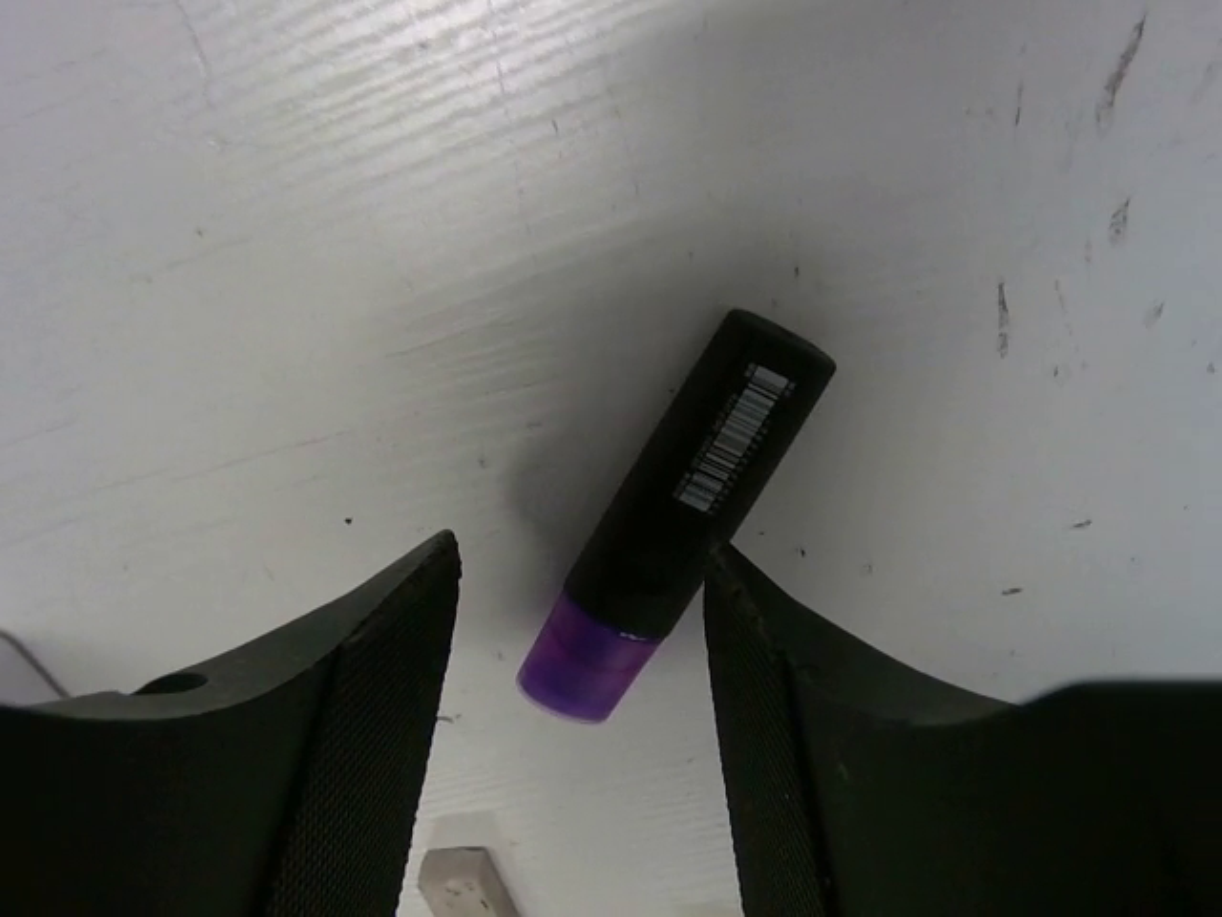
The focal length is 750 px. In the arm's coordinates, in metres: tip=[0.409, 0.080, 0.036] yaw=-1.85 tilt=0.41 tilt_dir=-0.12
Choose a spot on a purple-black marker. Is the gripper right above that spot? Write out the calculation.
Purple-black marker: pixel (688, 497)
Spot straight below the gripper: (592, 490)
Offset right in the image ≈ 0.021 m
Offset up in the image ≈ 0.007 m
Image right, in the arm's axes = (cos(yaw), sin(yaw)) = (cos(-1.85), sin(-1.85)) = (-0.276, -0.961)
Image up, in the arm's axes = (-sin(yaw), cos(yaw)) = (0.961, -0.276)
Move = offset right * image right + offset up * image up = 0.021 * (-0.276, -0.961) + 0.007 * (0.961, -0.276) = (0.001, -0.022) m
Goal = tip + move = (0.409, 0.080) + (0.001, -0.022) = (0.410, 0.058) m
Length of the move = sqrt(0.001^2 + (-0.022)^2) = 0.022 m
Lined up (within 0.02 m)? 0.022 >= 0.02, so no
